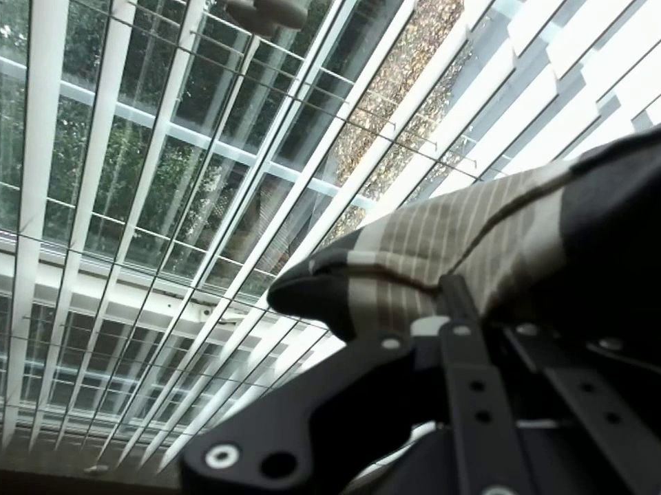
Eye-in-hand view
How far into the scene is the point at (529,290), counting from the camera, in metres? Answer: Along the camera's viewing axis, the point at (529,290) is 0.118 m out.
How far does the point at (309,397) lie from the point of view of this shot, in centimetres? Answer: The camera sees the point at (309,397) at a depth of 9.9 cm.
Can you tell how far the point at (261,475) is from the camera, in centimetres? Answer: Along the camera's viewing axis, the point at (261,475) is 8.6 cm out.
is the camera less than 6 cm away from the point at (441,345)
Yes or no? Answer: no
